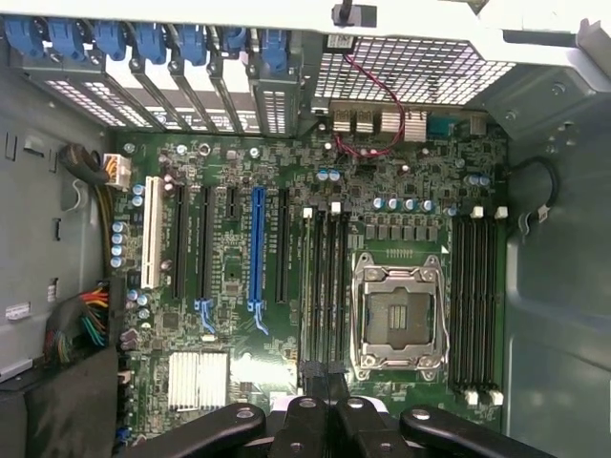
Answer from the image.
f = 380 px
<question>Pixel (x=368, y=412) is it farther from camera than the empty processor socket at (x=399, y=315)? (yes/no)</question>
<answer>no</answer>
